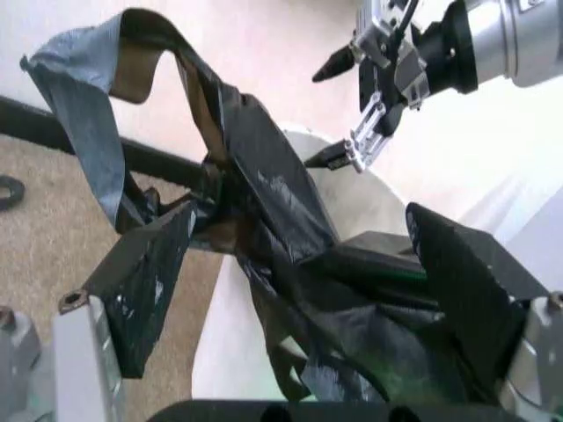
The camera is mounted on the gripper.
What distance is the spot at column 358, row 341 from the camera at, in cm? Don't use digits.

fifteen centimetres

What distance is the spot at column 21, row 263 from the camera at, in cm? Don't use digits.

thirty-eight centimetres

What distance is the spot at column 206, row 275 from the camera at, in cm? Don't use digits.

fifty-one centimetres

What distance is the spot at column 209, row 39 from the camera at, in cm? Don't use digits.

forty-nine centimetres

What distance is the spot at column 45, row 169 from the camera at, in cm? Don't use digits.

forty-eight centimetres

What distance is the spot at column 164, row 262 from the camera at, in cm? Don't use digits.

ten centimetres

